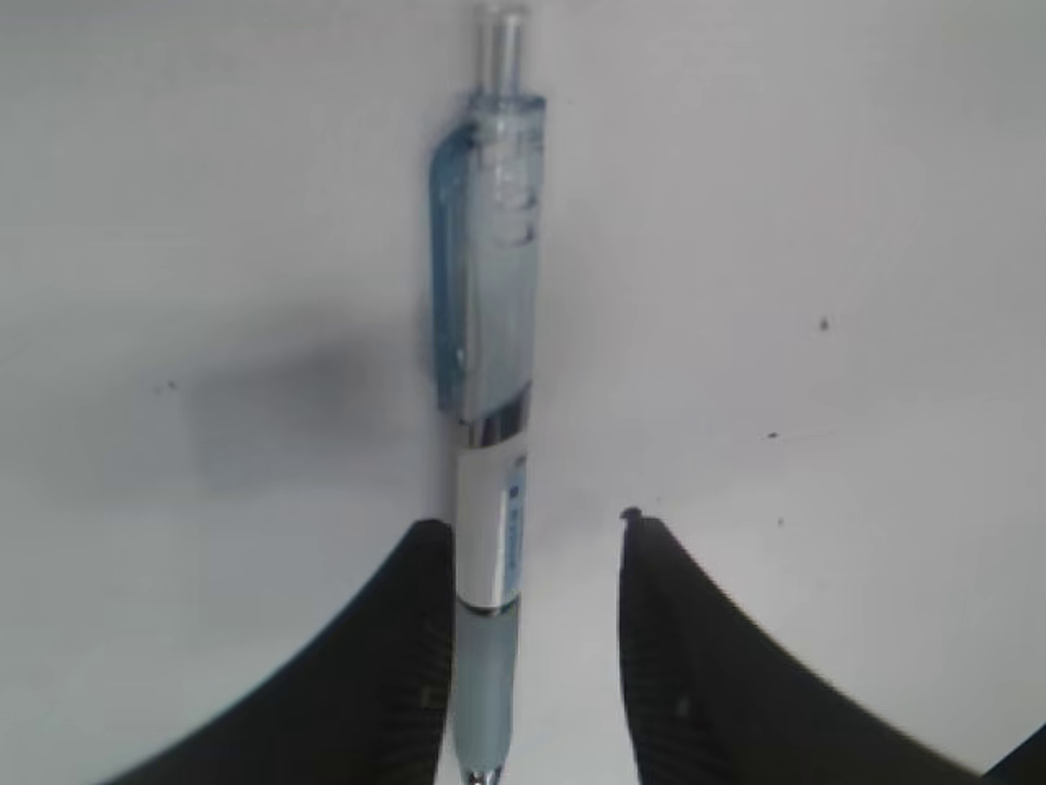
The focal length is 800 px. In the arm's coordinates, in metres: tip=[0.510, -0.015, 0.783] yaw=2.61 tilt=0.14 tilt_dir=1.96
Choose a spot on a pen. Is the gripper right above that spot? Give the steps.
Pen: pixel (486, 426)
Where the gripper would land: (528, 519)
Error right in the image ≈ -0.008 m
Error up in the image ≈ 0.019 m
Image right, in the arm's axes = (cos(yaw), sin(yaw)) = (cos(2.61), sin(2.61)) = (-0.862, 0.507)
Image up, in the arm's axes = (-sin(yaw), cos(yaw)) = (-0.507, -0.862)
Move = error right * image right + error up * image up = -0.008 * (-0.862, 0.507) + 0.019 * (-0.507, -0.862) = (-0.003, -0.020) m
Target = tip + move = (0.510, -0.015) + (-0.003, -0.020) = (0.507, -0.035) m
Length of the move = sqrt((-0.003)^2 + (-0.020)^2) = 0.02022 m
Lined up (within 0.02 m)? 0.02022 >= 0.02, so no
